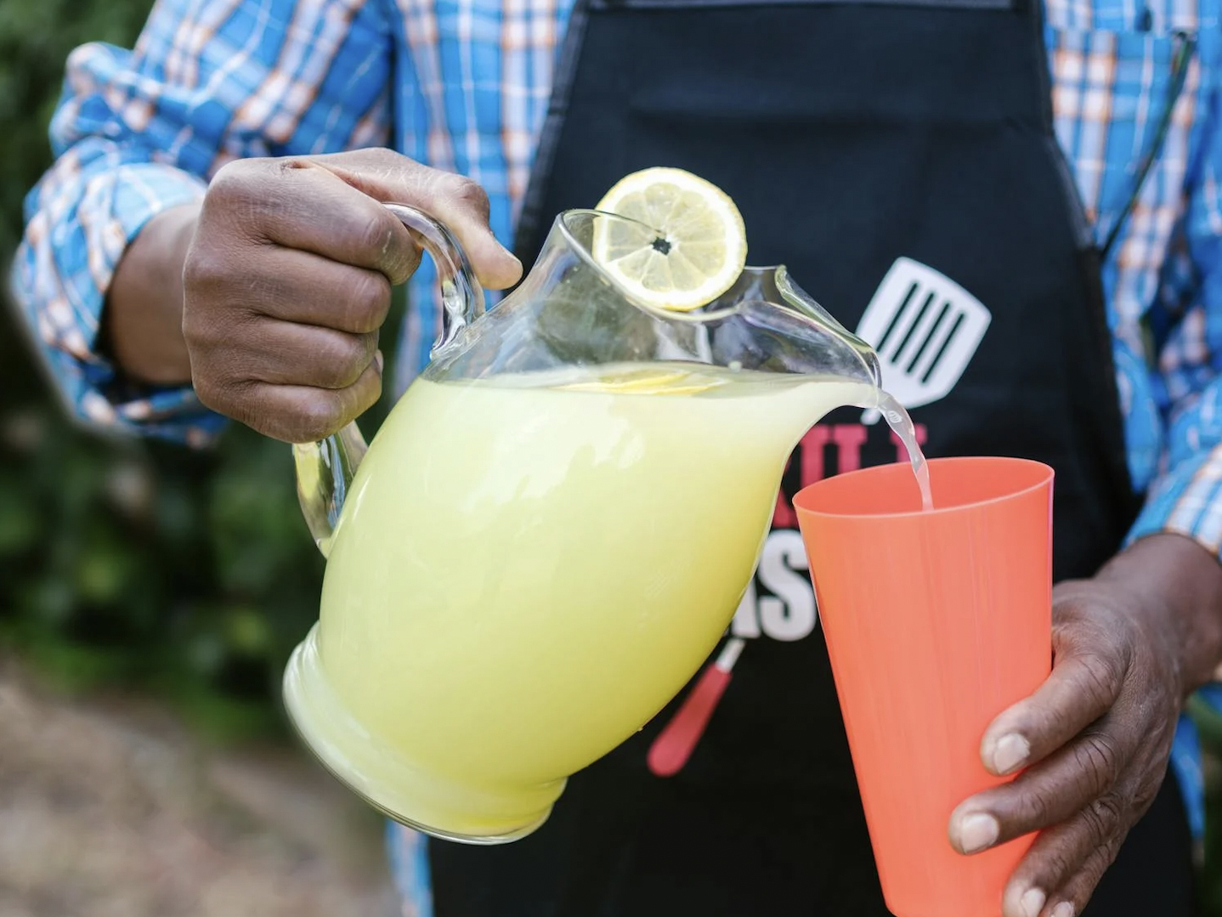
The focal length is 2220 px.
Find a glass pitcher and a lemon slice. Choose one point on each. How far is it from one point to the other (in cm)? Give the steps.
Glass pitcher: at (548, 523), depth: about 81.6 cm
Lemon slice: at (647, 384), depth: about 83.8 cm
Difference in the image plane: about 6.3 cm
Depth difference = 83.8 - 81.6 = 2.2 cm
Distance = sqrt(difference in the image plane^2 + depth difference^2) = sqrt(6.3^2 + 2.2^2) = 6.7 cm
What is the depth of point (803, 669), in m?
1.06
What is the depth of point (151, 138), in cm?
104.7
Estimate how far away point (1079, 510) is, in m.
1.08
